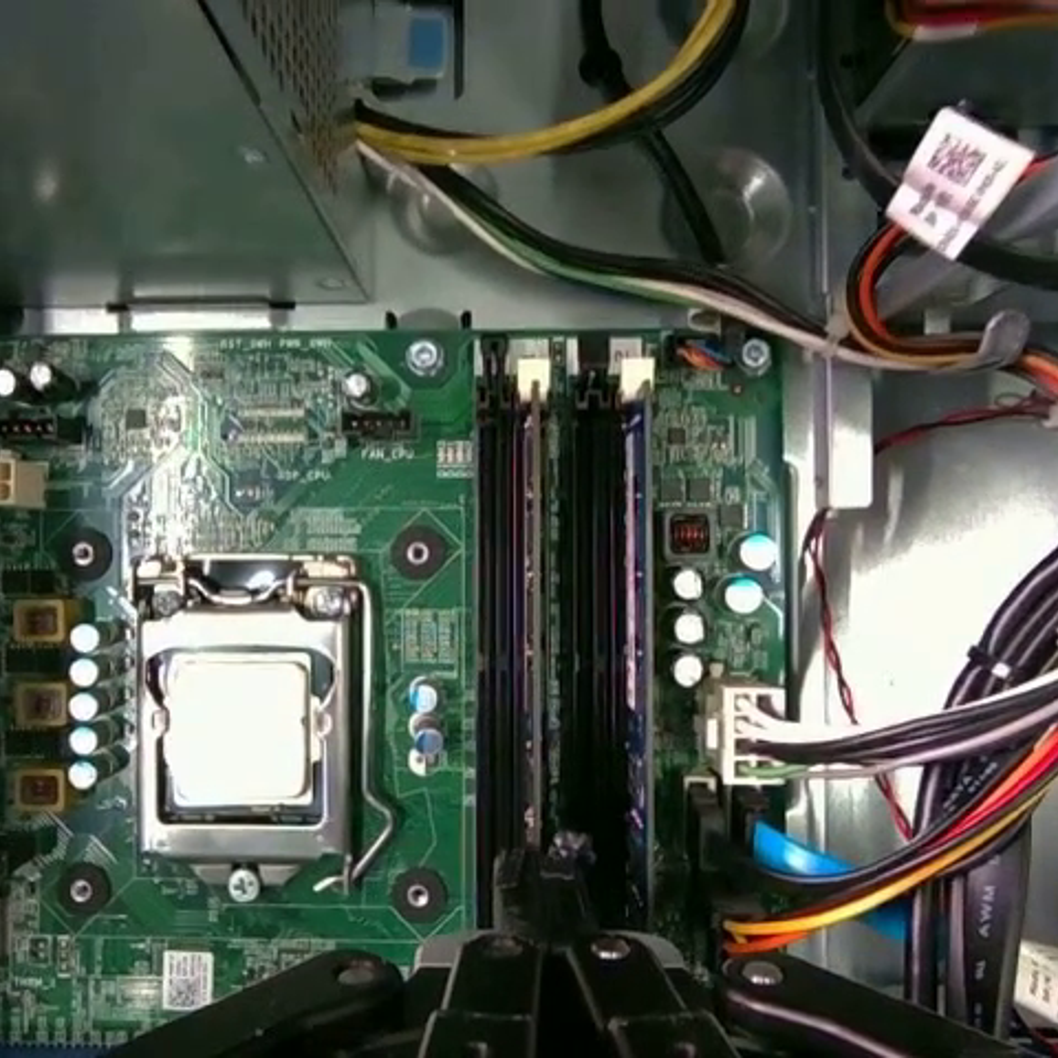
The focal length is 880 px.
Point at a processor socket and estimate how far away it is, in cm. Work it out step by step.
Pixel: (241, 730)
Edges: (252, 558), (252, 862)
Apparent size = 862 − 558 = 304 px
Real size ≈ 6.6 cm
Distance = focal length × real size / apparent size = 880 × 6.6 / 304 = 19.1 cm
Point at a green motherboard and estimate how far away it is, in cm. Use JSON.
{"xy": [294, 441], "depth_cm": 19.5}
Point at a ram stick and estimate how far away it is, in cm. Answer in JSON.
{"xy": [638, 598], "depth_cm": 17.5}
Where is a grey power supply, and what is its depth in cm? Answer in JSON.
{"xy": [51, 133], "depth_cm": 12.1}
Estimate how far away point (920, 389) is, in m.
0.205
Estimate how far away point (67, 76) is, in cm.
10.7
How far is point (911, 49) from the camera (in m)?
0.166
